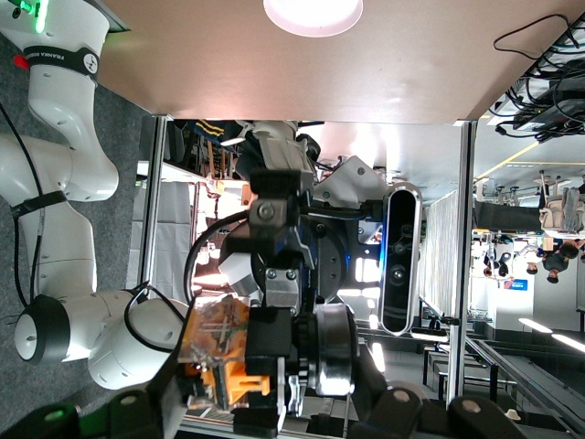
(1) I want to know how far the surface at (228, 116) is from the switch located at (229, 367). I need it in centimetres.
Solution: About 132.4 centimetres apart.
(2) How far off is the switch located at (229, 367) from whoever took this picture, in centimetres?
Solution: 12.8 centimetres from the camera.
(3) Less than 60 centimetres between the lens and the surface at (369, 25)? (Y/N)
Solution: N
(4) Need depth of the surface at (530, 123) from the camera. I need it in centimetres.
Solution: Maybe 112.3 centimetres.
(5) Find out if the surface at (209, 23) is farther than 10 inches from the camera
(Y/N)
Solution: Y
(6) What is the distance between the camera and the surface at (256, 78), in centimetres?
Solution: Its depth is about 101.7 centimetres.
